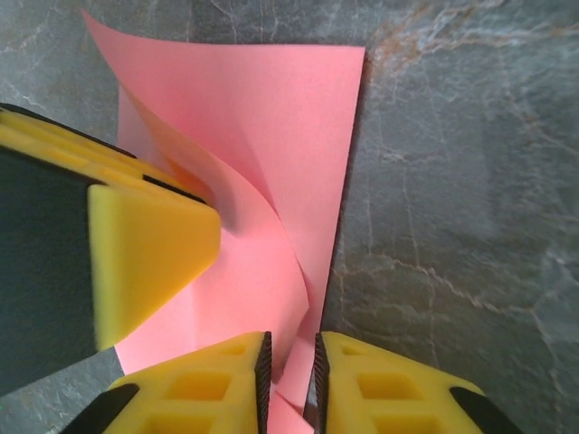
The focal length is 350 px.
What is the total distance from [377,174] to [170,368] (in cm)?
6.0

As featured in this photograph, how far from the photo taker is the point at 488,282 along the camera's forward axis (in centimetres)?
7.1

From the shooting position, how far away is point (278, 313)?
0.337 feet

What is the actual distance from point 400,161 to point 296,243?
0.035m

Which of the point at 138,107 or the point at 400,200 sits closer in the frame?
the point at 400,200

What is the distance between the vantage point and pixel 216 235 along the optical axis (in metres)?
0.097

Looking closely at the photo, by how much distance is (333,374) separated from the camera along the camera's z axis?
6.7 cm

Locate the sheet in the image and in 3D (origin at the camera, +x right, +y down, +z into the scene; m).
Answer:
[289,117], at (-0.001, -0.025, 0.091)

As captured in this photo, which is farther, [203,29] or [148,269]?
[203,29]

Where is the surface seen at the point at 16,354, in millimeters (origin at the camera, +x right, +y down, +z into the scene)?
(-51, 26, 65)

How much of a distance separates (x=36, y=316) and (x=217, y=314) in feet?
0.193

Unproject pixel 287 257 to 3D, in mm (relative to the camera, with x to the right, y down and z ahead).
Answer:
(-2, 12, 98)

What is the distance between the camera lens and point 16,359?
0.065 metres

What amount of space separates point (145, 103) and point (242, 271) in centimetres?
6.7

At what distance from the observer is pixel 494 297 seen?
0.232 ft

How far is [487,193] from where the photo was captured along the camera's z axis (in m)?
0.069

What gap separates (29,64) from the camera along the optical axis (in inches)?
6.59

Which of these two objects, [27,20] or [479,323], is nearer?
[479,323]
